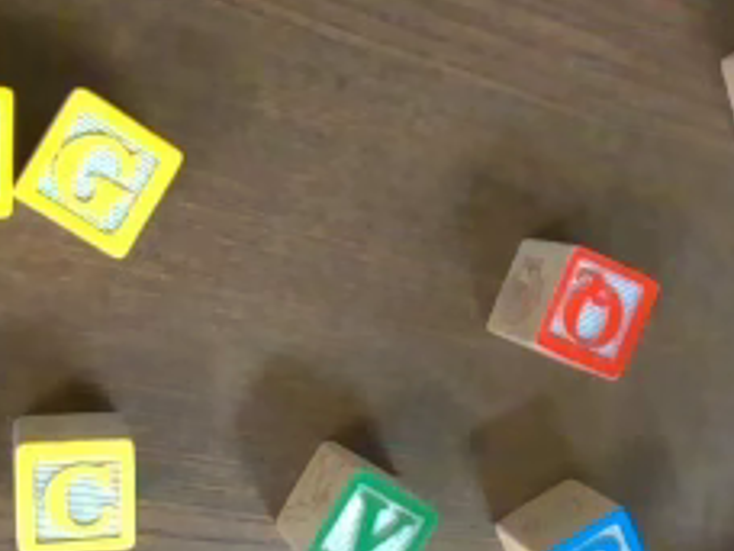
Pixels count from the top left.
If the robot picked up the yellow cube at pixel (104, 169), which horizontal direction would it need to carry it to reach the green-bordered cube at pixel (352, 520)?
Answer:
right
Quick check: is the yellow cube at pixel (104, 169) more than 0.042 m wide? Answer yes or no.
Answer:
No.
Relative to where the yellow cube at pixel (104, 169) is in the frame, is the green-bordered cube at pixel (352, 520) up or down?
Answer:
down
